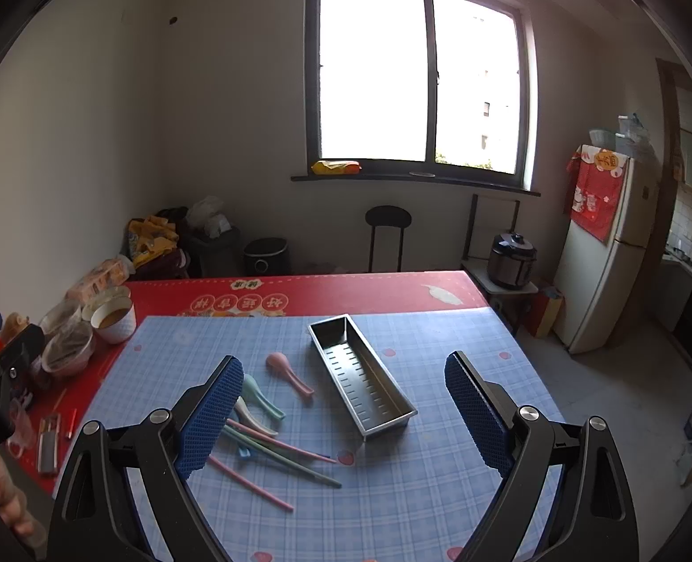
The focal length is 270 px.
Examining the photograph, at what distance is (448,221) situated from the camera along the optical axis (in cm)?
151.0

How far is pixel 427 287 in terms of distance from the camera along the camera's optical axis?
77.7 centimetres

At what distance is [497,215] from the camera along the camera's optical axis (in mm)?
1500

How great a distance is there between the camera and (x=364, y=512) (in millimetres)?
274

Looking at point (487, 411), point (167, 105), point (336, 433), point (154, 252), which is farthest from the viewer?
point (167, 105)

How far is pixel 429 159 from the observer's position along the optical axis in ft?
4.79

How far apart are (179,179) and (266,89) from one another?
0.70m

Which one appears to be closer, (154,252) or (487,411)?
(487,411)

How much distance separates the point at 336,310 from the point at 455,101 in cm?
147.6

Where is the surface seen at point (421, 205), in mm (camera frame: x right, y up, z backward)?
(421, 423, -1460)

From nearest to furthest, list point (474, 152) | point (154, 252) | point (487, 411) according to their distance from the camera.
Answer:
point (487, 411) < point (154, 252) < point (474, 152)

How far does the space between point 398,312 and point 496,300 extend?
1.08 m

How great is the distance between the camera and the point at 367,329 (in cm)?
62.2

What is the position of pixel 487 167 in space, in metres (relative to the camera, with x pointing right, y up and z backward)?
(0.925, 0.743, -1.510)

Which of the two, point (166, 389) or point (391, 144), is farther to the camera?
point (391, 144)

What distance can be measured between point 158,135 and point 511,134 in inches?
86.21

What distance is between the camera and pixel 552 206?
1468 mm

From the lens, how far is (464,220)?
59.49 inches

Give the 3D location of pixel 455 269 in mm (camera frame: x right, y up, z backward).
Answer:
(706, 79, -1669)

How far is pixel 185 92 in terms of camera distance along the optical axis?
1.05 meters

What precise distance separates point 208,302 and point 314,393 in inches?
17.30

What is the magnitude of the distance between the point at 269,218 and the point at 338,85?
33.70 inches

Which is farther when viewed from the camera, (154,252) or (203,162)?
(203,162)
